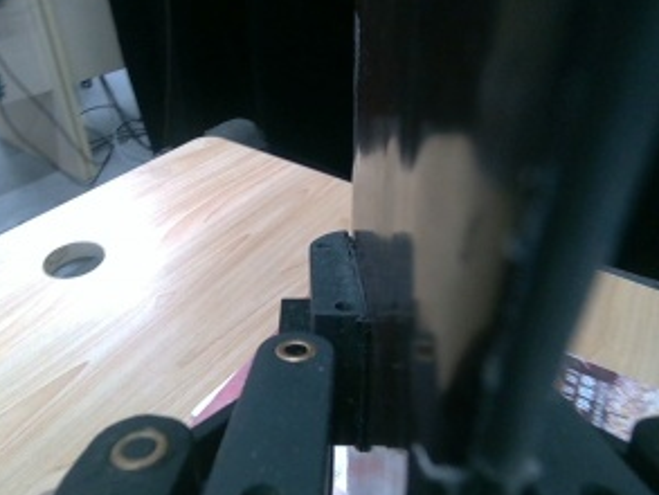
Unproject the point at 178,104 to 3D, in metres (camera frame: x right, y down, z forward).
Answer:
(-0.461, -0.437, 1.469)

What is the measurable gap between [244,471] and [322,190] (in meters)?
0.471

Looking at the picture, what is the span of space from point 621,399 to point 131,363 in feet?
1.006

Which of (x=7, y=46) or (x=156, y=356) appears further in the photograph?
(x=7, y=46)

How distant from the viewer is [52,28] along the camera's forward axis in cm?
134.8

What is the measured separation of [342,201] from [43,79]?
4.320 ft

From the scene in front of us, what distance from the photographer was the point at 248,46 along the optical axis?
1578 millimetres

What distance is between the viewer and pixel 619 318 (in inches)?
15.06

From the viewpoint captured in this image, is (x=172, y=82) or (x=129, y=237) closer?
(x=129, y=237)

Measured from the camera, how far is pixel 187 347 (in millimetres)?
339

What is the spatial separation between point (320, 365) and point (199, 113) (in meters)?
1.602

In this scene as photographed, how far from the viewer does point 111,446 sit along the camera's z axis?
0.058 m

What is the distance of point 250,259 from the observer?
41.8 cm

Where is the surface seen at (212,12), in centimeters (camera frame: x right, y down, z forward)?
(-34.4, -69.1, 141.1)

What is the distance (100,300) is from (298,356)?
344 millimetres

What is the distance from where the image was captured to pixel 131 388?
31.0 centimetres

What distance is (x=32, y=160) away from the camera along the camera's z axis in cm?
172.0

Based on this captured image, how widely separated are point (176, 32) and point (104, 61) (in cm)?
34.9

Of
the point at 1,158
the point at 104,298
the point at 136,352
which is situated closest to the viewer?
the point at 136,352

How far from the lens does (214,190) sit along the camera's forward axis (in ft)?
1.659

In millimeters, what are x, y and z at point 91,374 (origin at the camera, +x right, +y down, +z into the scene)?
(-158, 84, 316)

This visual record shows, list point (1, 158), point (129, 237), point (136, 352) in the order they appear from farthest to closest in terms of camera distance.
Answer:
1. point (1, 158)
2. point (129, 237)
3. point (136, 352)

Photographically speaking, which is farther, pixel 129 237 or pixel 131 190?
pixel 131 190
